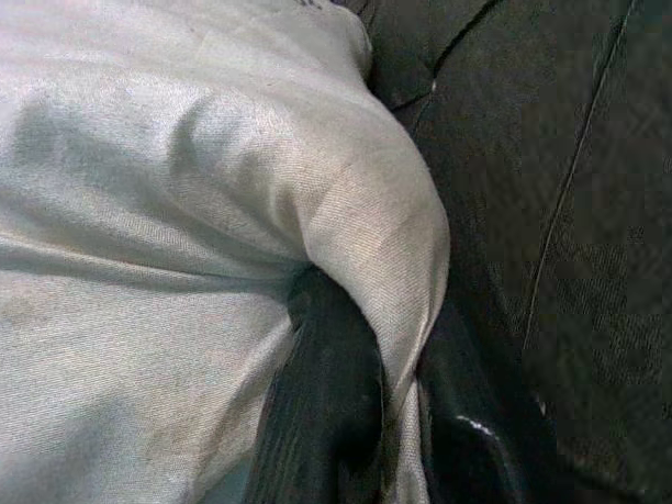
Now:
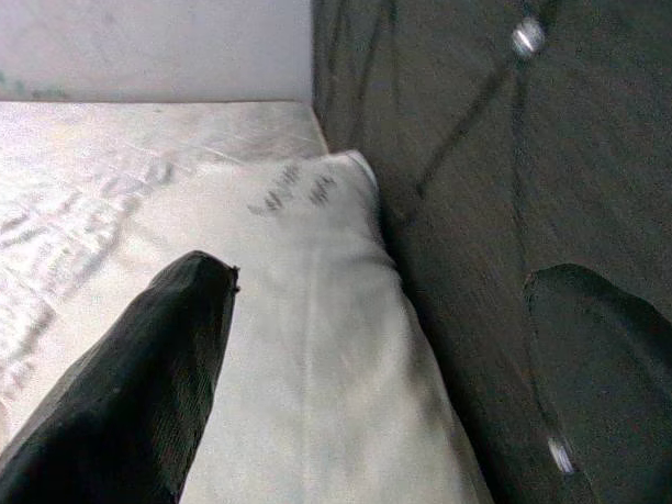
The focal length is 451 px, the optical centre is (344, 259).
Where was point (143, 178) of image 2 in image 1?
out of view
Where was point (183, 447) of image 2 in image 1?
on the gripper
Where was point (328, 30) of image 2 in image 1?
out of view
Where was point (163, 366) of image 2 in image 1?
on the gripper
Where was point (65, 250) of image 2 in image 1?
out of view
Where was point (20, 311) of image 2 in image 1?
out of view
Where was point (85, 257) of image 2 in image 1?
out of view
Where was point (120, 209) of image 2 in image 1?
out of view
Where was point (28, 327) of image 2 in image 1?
out of view
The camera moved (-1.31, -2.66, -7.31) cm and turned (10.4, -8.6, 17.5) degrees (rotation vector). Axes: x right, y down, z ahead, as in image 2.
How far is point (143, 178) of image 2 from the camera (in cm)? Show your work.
In image 1: out of view, so can't triangulate
Depth ≈ 85.0 cm
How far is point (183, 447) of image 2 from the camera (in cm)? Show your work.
In image 1: it moves with the camera, so can't triangulate
Depth ≈ 7.6 cm
